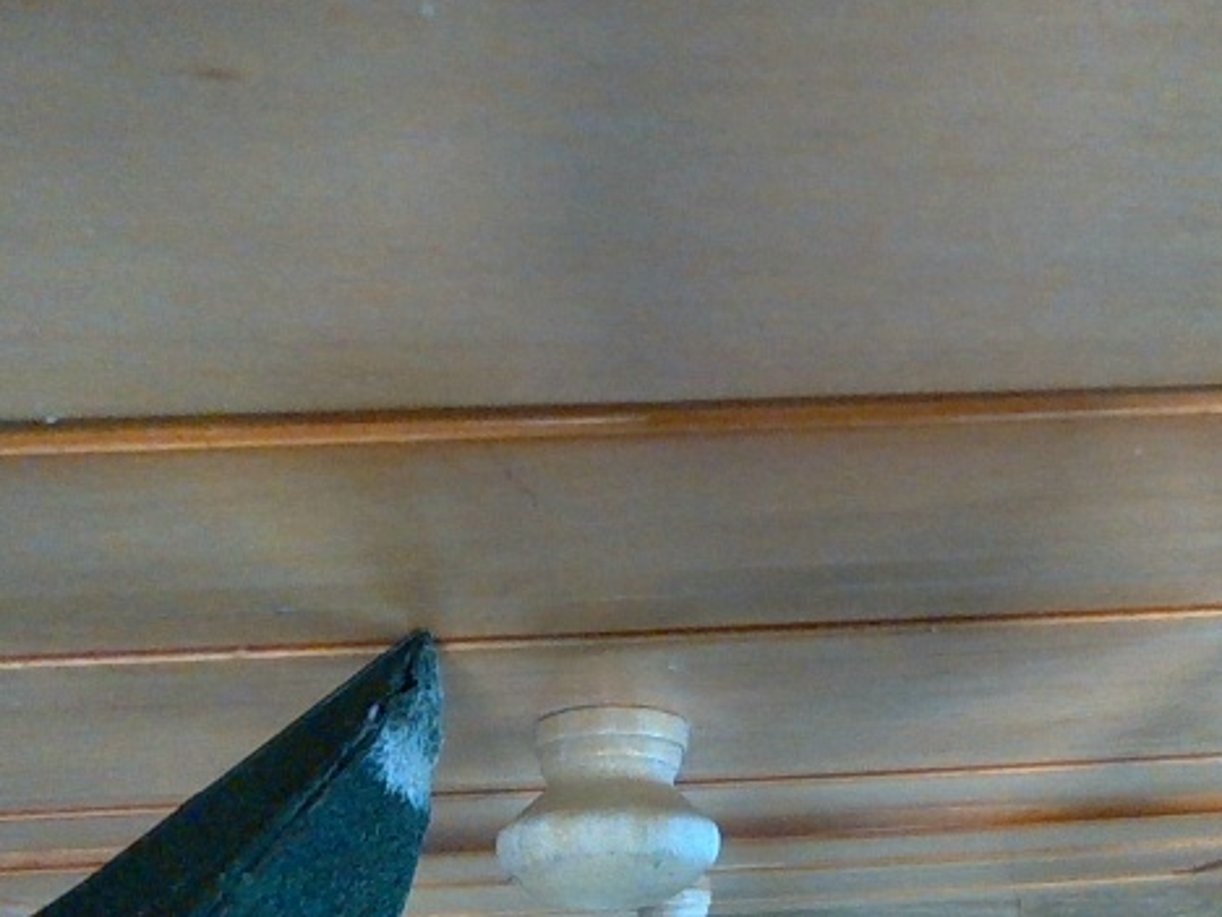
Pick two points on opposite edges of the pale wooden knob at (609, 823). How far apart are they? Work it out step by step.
Physical span ≈ 2.3 cm
Edge pixels: (609, 706), (609, 907)
Apparent span = 907 - 706 = 201 px
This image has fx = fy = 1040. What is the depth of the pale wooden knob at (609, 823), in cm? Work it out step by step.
Depth = focal length * physical span / apparent span = 1040 * 2.3 / 201 = 11.9 cm
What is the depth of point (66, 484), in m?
0.071
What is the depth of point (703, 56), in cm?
4.8
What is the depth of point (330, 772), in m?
0.076
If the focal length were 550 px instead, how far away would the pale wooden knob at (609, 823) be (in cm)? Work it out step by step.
Depth = focal length * physical span / apparent span = 550 * 2.3 / 201 = 6.3 cm
